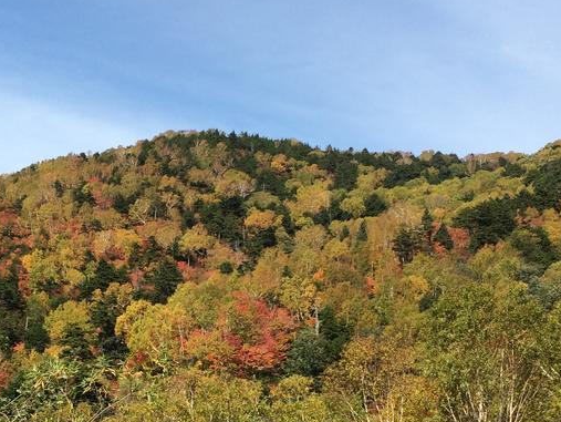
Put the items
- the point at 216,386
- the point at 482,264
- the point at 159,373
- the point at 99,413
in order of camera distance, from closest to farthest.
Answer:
the point at 99,413 → the point at 159,373 → the point at 216,386 → the point at 482,264

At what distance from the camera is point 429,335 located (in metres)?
35.4

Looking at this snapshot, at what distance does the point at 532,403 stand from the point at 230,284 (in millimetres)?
59721

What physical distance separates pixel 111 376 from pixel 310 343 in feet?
174

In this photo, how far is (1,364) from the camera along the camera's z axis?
2268 inches

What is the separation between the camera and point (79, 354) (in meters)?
6.37

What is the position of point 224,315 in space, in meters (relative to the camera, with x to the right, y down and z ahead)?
(-5.83, 10.63, 63.60)

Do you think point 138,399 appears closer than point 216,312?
Yes

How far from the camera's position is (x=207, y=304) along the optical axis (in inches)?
2637

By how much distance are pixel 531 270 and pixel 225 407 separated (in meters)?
60.3

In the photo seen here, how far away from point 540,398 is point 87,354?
15965 mm

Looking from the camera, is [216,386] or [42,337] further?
[42,337]

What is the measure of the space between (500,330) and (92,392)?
1248cm

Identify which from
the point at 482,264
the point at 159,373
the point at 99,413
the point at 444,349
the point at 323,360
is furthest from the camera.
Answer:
the point at 482,264

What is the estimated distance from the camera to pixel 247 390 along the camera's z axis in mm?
21092

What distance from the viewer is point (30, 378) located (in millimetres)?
5495

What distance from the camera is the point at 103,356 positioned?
5.96 m

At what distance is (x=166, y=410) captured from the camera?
17.5 m

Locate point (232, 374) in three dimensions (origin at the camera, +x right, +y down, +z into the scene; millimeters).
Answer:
(-4325, 14779, 55918)

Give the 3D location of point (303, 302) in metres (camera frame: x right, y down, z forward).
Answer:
(2.36, 10.33, 71.05)

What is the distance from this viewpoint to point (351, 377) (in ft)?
89.2

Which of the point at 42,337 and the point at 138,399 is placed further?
the point at 42,337

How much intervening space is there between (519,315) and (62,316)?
61.0 metres
